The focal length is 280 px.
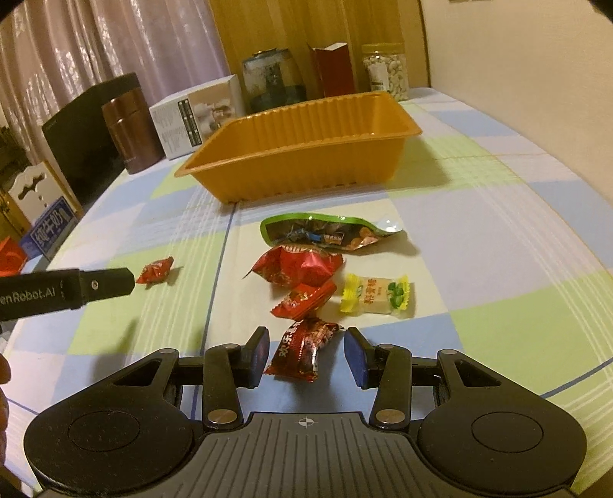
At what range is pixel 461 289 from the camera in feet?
0.594

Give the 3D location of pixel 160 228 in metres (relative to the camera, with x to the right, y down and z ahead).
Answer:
(-0.191, -0.047, 0.341)

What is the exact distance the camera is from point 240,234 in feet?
0.939

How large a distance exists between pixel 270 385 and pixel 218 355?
3.51 inches

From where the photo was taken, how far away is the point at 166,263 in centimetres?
25.7

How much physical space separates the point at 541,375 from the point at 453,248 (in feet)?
0.403

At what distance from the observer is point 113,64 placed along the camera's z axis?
1017mm

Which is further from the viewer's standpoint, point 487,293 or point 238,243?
point 238,243

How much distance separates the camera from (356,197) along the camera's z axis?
28.9 centimetres

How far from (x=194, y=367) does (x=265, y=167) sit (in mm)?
246

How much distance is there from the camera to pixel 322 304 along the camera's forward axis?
180 millimetres

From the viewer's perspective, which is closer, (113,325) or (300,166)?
(113,325)

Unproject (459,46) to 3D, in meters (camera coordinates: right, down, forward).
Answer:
(0.324, -0.459, 0.407)

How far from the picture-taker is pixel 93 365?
196mm

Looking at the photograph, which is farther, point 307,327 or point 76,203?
point 76,203

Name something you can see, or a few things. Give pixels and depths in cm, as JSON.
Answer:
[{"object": "dark red wrapped candy", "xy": [305, 350], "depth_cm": 14.9}, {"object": "orange tray", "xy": [291, 153], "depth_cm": 27.0}, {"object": "smaller red candy", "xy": [303, 300], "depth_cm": 17.7}, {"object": "yellow-ended pale candy", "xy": [377, 296], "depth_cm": 18.0}, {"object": "green-edged pouch", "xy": [329, 229], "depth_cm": 22.1}, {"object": "crumpled red packet", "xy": [303, 266], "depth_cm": 19.3}]

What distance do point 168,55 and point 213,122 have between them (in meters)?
1.131

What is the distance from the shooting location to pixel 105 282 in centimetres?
13.3
